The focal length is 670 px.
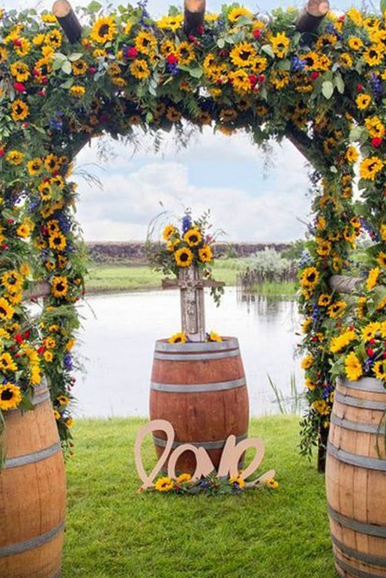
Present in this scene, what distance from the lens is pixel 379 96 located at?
3435 millimetres

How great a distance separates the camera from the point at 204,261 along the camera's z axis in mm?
4252

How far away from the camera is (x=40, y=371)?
9.17 ft

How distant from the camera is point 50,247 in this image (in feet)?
13.4

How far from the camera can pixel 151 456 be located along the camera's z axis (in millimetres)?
4898

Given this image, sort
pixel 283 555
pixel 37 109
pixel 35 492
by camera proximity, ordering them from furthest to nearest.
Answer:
pixel 37 109, pixel 283 555, pixel 35 492

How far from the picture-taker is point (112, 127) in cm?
417

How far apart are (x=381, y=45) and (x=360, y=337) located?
1567mm

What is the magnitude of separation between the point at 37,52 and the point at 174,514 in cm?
257

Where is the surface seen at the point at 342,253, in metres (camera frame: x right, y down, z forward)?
(0.95, -0.23, 4.25)

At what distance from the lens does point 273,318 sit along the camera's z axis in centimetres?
1045

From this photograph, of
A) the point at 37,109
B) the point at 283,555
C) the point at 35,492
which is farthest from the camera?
the point at 37,109

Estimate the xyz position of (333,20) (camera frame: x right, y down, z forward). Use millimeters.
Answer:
(727, -1390, 3518)

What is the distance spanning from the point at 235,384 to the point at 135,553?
1.29 m

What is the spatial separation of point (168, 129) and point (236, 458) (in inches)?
79.3

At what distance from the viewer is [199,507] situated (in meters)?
3.69

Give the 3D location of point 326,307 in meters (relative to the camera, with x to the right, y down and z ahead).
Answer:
(0.85, 0.12, 4.27)

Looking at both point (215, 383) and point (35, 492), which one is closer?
point (35, 492)

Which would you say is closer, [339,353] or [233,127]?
[339,353]

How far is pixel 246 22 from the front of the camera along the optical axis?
11.4ft

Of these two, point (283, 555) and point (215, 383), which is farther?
point (215, 383)

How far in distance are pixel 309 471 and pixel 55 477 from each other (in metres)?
2.22

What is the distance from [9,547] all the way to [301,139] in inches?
114
